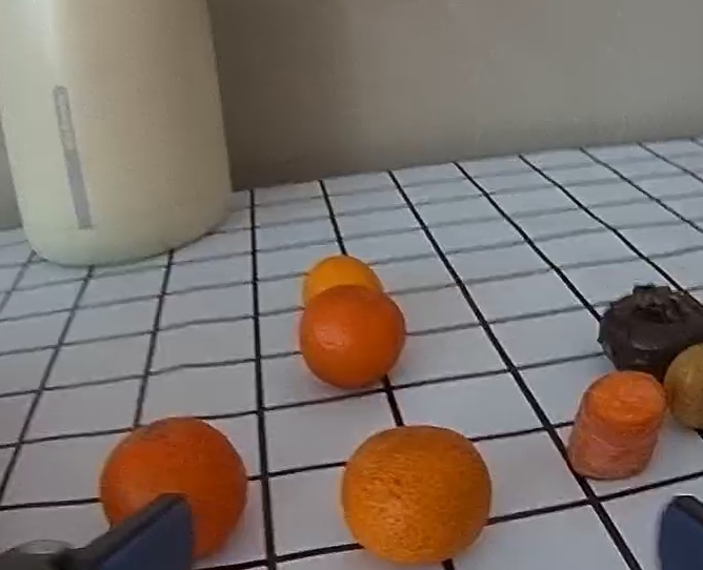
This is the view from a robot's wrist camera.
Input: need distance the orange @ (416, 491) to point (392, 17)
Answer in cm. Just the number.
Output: 42.6
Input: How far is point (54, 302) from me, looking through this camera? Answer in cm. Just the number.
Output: 39.8
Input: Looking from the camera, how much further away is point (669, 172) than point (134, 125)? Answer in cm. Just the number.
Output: 8.6
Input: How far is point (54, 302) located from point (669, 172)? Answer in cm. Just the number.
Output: 39.3
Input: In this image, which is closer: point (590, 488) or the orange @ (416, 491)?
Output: orange @ (416, 491)
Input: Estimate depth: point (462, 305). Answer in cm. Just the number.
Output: 34.6
